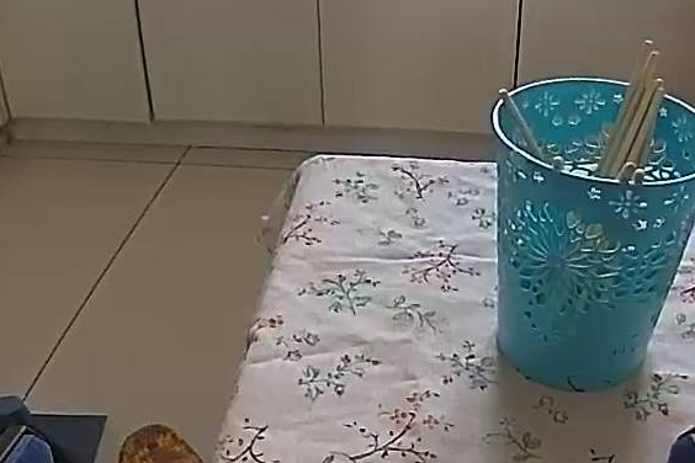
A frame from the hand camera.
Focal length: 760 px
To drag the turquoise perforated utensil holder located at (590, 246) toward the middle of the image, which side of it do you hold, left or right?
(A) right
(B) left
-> (B) left
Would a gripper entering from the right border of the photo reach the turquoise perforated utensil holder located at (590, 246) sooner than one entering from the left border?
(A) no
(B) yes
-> (B) yes
